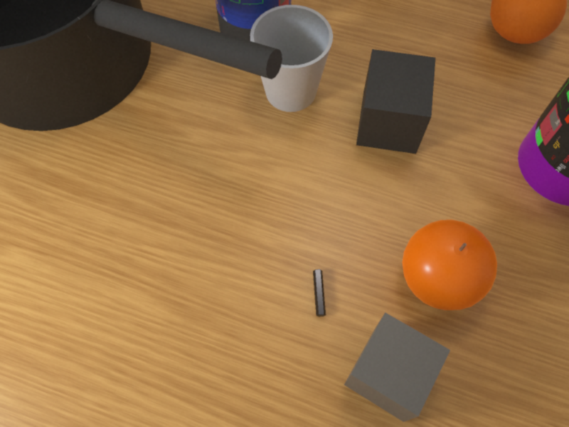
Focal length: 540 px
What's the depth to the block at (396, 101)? 464 millimetres
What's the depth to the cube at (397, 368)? 377 millimetres
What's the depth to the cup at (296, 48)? 525 millimetres
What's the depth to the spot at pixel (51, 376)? 427 millimetres
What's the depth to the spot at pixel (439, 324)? 442 millimetres
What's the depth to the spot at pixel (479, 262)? 398 millimetres
